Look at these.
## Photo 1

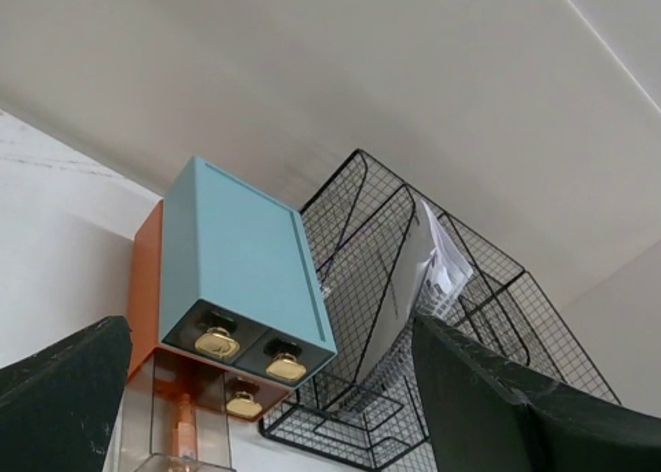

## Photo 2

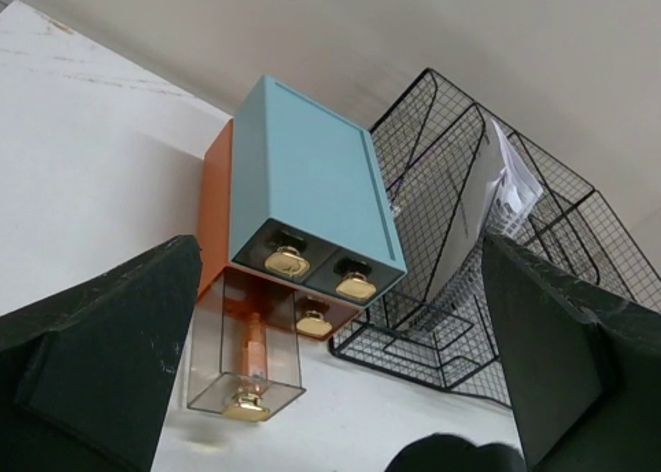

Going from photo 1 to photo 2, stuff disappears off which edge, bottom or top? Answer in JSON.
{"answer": "top"}

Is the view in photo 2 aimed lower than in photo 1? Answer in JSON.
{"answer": "yes"}

